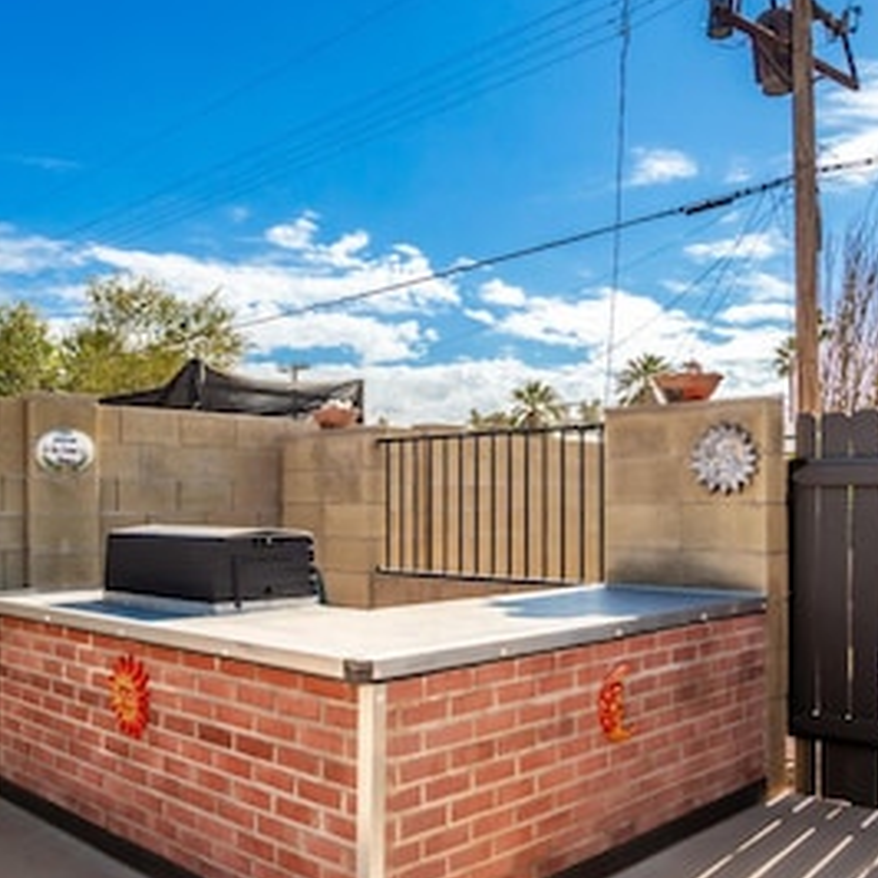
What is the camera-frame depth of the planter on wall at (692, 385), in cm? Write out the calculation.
Opposite edges: (656, 388), (722, 379)
True size across the line of sight ≈ 31.7 cm
Apparent size = √((722 − 656)² + (388 − 379)²) = 67 px
Focal length ≈ 870 px
Depth = focal length × true size ÷ apparent size = 870 × 31.7 ÷ 67 = 411.6 cm
